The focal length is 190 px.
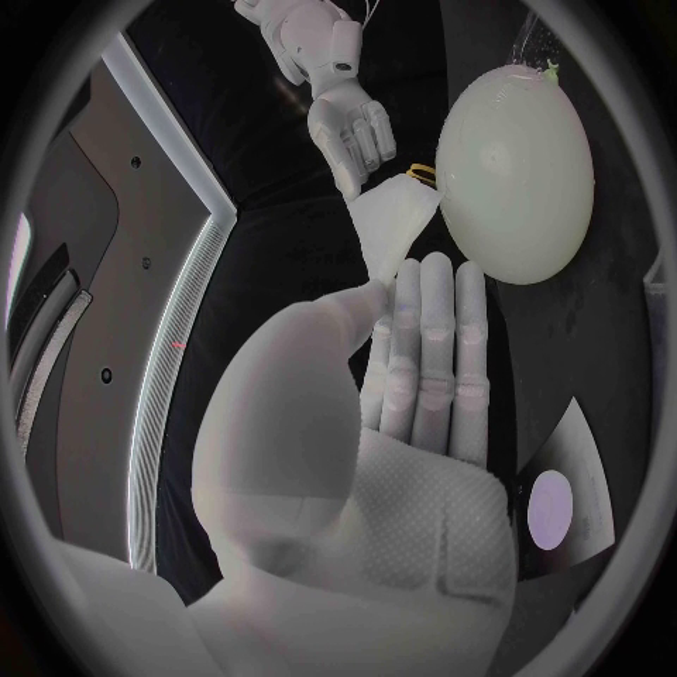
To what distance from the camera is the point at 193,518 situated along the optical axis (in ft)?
2.328

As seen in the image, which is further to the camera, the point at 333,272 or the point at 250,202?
the point at 250,202

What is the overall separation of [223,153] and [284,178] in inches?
22.40

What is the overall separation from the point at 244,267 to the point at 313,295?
0.680 meters

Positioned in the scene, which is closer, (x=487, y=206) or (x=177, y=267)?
(x=487, y=206)

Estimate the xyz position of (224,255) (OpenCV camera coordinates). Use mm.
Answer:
(-976, -562, 1413)

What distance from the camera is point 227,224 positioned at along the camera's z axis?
1472 millimetres

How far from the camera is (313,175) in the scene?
1110 mm

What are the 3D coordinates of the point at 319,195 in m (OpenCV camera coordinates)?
(-0.130, -0.762, 1.140)

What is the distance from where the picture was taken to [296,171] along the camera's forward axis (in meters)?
1.111

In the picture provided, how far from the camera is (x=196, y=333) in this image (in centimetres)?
120.6

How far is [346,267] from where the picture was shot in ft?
2.848

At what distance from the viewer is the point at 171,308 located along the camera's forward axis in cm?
109.6

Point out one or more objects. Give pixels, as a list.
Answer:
- balloon (515,177)
- mask (388,230)

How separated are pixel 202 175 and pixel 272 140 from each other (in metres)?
0.718

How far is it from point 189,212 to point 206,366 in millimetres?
1010

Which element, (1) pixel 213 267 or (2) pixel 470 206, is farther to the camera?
(1) pixel 213 267

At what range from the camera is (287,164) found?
3.552 feet
